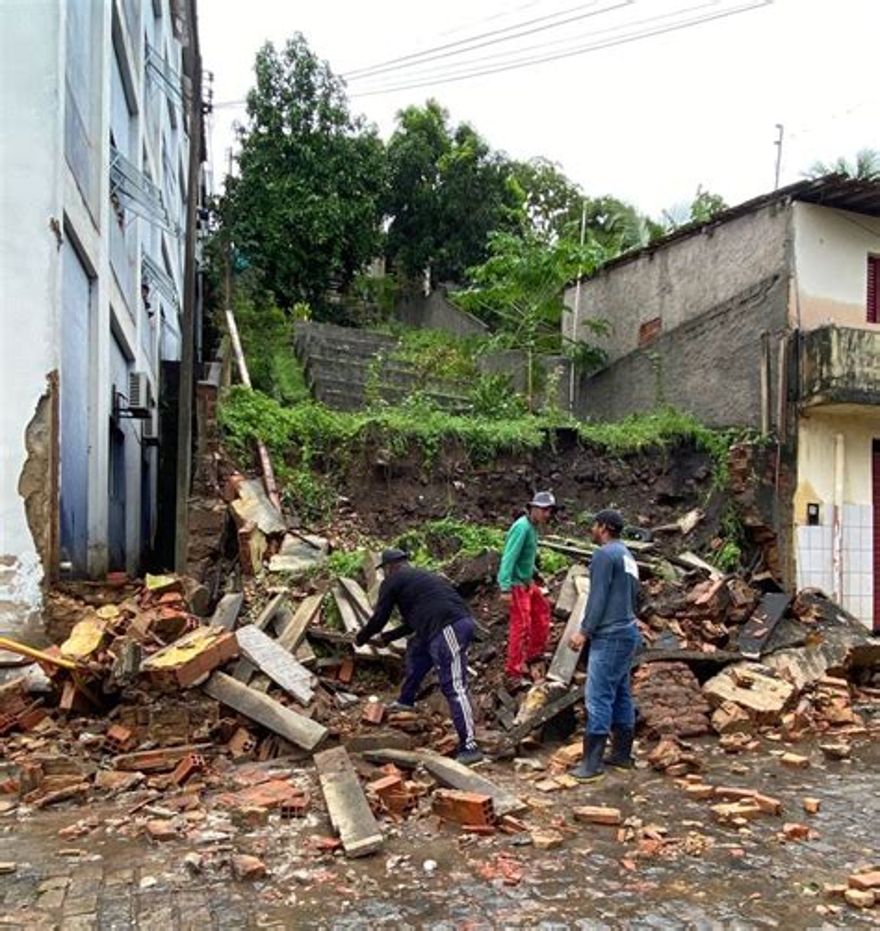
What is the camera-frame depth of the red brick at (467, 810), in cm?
510.5
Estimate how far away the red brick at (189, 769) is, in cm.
596.1
